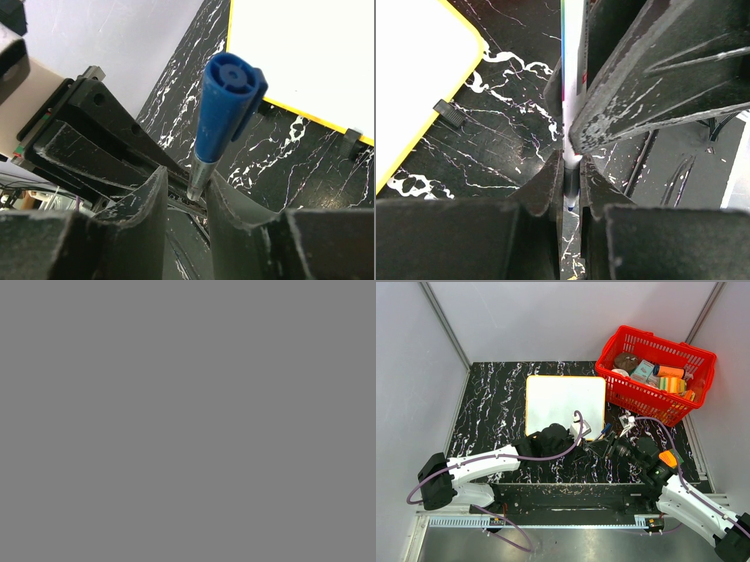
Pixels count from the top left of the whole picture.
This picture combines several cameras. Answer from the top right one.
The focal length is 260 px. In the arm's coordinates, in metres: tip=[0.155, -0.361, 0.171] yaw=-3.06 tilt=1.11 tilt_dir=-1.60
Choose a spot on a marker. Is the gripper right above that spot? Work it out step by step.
Marker: pixel (573, 61)
Where the gripper would land: (570, 157)
Gap right in the picture ≈ -0.013 m
Gap up in the picture ≈ 0.030 m
Picture right, in the arm's axes = (cos(yaw), sin(yaw)) = (cos(-3.06), sin(-3.06)) = (-0.997, -0.082)
Picture up, in the arm's axes = (-sin(yaw), cos(yaw)) = (0.082, -0.997)
Move = gap right × picture right + gap up × picture up = -0.013 × (-0.997, -0.082) + 0.030 × (0.082, -0.997) = (0.015, -0.029) m
Goal = tip + move = (0.155, -0.361) + (0.015, -0.029) = (0.170, -0.390) m
Distance to move = √(0.015² + (-0.029)²) = 0.033 m
Lined up (within 0.02 m)? 0.033 ≥ 0.02, so no
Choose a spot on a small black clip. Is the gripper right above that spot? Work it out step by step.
Small black clip: pixel (450, 113)
Where the gripper would land: (570, 157)
Gap right in the picture ≈ -0.097 m
Gap up in the picture ≈ 0.052 m
Picture right, in the arm's axes = (cos(yaw), sin(yaw)) = (cos(-3.06), sin(-3.06)) = (-0.997, -0.082)
Picture up, in the arm's axes = (-sin(yaw), cos(yaw)) = (0.082, -0.997)
Move = gap right × picture right + gap up × picture up = -0.097 × (-0.997, -0.082) + 0.052 × (0.082, -0.997) = (0.101, -0.044) m
Goal = tip + move = (0.155, -0.361) + (0.101, -0.044) = (0.256, -0.405) m
Distance to move = √(0.101² + (-0.044)²) = 0.110 m
Lined up (within 0.02 m)? 0.110 ≥ 0.02, so no
